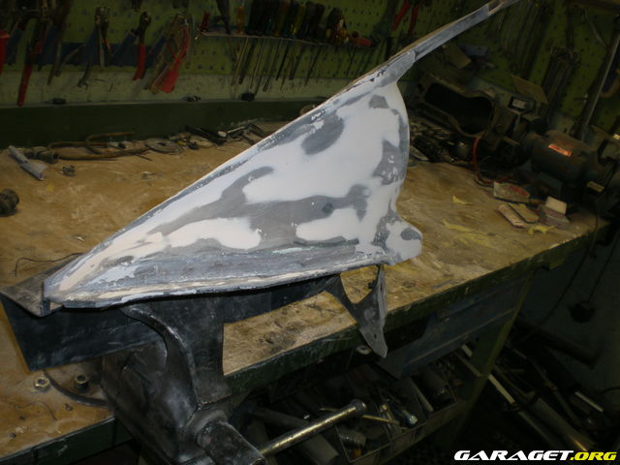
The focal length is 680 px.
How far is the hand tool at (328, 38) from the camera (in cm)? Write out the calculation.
Edge pixels: (344, 20), (306, 75)
Actual size across the line of sight ≈ 19.5 cm
Size in the image = √((344 - 306)² + (75 - 20)²) = 67 px
Depth = focal length · actual size / size in the image = 680 · 19.5 / 67 = 197.9 cm
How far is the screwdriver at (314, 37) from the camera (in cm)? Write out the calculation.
Edge pixels: (318, 3), (305, 80)
Actual size across the line of sight ≈ 22.5 cm
Size in the image = √((318 - 305)² + (80 - 3)²) = 78 px
Depth = focal length · actual size / size in the image = 680 · 22.5 / 78 = 196.2 cm
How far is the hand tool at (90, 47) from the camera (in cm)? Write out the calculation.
Edge pixels: (102, 7), (84, 86)
Actual size across the line of sight ≈ 17.9 cm
Size in the image = √((102 - 84)² + (86 - 7)²) = 81 px
Depth = focal length · actual size / size in the image = 680 · 17.9 / 81 = 150.3 cm
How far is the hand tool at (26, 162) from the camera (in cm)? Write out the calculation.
Edge pixels: (7, 150), (45, 173)
Actual size across the line of sight ≈ 9.3 cm
Size in the image = √((45 - 7)² + (173 - 150)²) = 44 px
Depth = focal length · actual size / size in the image = 680 · 9.3 / 44 = 143.7 cm
